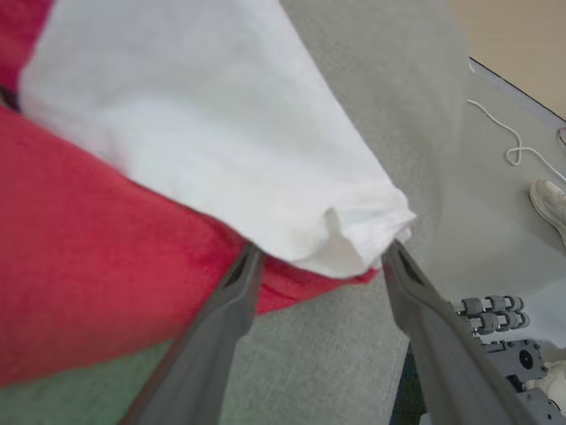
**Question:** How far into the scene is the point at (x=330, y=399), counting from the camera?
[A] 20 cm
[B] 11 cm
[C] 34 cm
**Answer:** B

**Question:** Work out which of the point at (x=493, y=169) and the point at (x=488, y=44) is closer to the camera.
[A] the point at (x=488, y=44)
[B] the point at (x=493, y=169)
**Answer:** B

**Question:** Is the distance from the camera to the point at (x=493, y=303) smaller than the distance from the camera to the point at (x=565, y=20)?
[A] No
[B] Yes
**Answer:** B

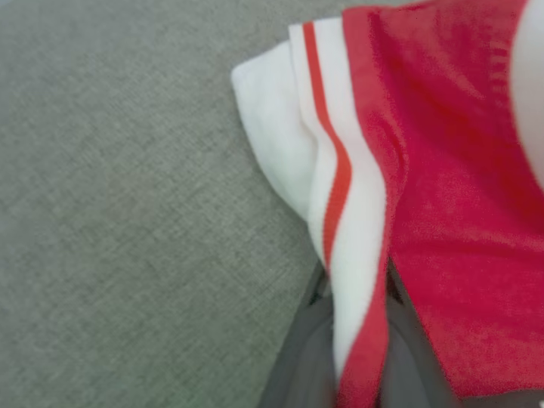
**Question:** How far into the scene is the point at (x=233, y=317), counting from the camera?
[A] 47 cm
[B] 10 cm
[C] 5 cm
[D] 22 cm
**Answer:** B

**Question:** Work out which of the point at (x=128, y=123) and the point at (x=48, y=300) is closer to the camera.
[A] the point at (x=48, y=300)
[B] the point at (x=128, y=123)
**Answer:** A

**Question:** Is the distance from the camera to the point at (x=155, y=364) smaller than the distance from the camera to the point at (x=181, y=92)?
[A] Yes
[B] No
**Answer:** A

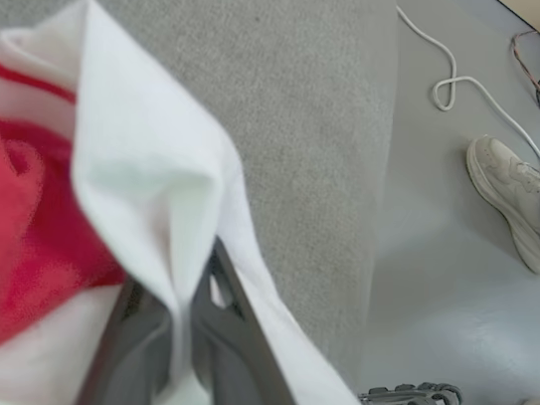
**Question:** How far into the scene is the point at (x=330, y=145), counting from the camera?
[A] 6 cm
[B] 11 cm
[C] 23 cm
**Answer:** C

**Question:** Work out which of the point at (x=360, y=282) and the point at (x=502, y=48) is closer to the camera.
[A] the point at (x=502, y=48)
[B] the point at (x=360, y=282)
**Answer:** B

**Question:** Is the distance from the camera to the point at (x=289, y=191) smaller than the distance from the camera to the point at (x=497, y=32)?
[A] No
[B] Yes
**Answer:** B

